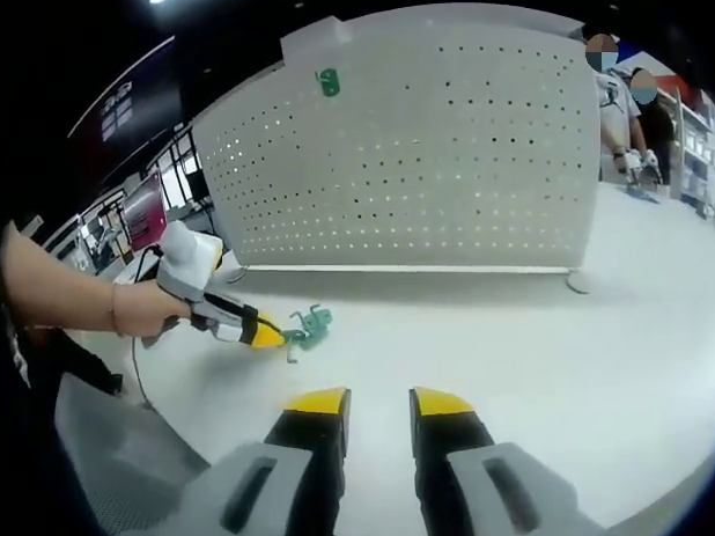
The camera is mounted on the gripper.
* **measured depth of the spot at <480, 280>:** 33.9 cm
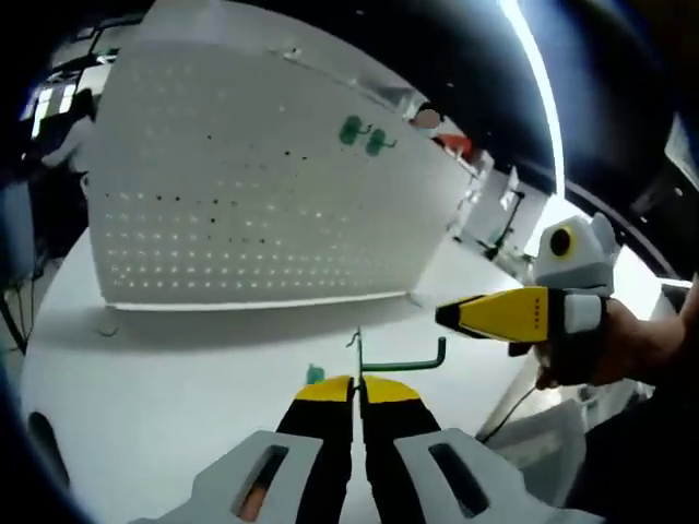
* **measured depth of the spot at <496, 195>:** 424.3 cm
